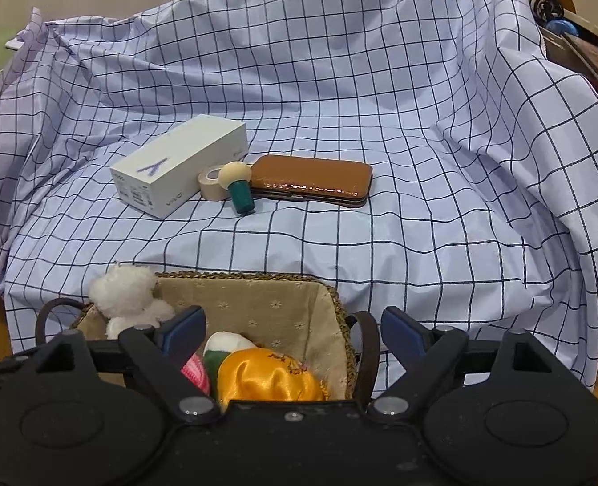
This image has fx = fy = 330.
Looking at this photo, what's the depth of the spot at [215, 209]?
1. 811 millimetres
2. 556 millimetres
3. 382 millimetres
3
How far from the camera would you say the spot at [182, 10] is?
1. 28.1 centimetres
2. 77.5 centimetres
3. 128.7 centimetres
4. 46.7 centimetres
4
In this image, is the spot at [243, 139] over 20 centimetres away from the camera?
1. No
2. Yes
2
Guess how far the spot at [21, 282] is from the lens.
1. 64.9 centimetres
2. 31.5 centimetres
2
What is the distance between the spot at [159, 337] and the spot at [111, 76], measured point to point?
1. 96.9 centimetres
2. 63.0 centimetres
2
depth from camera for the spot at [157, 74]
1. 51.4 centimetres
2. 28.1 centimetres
1
